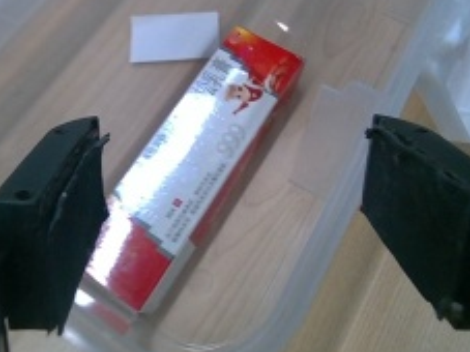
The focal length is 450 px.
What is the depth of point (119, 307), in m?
0.201
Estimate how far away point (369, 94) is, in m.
0.242
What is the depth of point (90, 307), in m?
0.202
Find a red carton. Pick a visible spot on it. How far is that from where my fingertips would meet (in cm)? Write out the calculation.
Where the fingertips would meet: pixel (227, 148), depth ≈ 11.2 cm
Red carton: pixel (166, 201), depth ≈ 19.4 cm
Ahead = object depth - fingertip depth = 19.4 - 11.2 = 8.2 cm
Right of the fingertips ≈ -1.8 cm
Down from the fingertips ≈ 2.8 cm
Total distance = sqrt(ahead^2 + right^2 + down^2) = sqrt(8.2^2 + (-1.8)^2 + 2.8^2) = 8.8 cm
